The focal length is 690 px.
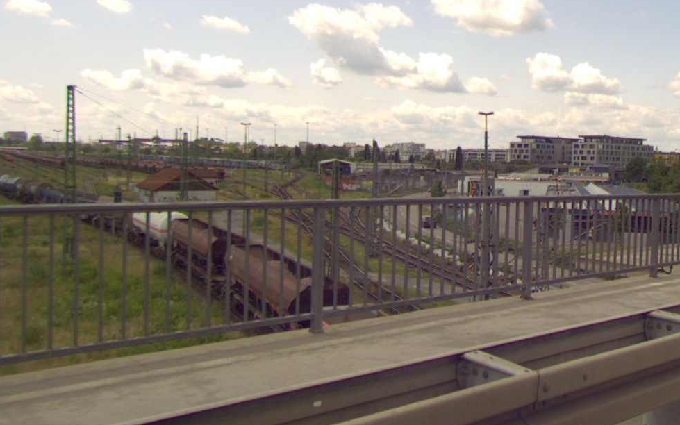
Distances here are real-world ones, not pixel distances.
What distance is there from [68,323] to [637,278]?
36883 mm

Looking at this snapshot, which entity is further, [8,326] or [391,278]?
[391,278]

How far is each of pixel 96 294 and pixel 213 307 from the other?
27.2ft

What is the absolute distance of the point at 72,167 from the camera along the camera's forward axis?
55.6m

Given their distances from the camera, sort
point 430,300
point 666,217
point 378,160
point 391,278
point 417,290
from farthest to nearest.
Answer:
point 378,160 > point 391,278 > point 417,290 > point 430,300 > point 666,217

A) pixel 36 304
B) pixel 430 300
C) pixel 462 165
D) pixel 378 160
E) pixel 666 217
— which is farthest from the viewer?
pixel 378 160

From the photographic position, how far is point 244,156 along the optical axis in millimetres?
75507

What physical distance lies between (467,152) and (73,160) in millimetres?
32010

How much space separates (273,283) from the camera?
36.0 metres

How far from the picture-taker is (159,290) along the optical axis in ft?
154

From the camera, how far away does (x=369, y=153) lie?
67619 millimetres

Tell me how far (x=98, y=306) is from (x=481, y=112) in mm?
25605

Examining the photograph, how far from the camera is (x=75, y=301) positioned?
46.1m

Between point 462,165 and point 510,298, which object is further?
point 462,165

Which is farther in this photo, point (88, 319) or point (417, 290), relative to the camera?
point (417, 290)

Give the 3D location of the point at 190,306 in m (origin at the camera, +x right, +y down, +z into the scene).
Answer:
(-8.50, 5.27, 43.03)

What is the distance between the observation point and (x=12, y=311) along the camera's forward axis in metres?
45.7

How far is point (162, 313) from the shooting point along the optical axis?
137 feet

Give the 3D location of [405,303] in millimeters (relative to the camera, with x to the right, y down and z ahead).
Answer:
(4678, 5963, 47762)

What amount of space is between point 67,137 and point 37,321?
1696cm

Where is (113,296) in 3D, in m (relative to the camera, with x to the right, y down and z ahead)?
(-13.89, 4.96, 46.81)

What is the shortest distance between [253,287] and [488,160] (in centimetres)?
1545

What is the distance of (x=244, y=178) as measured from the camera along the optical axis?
7559 cm
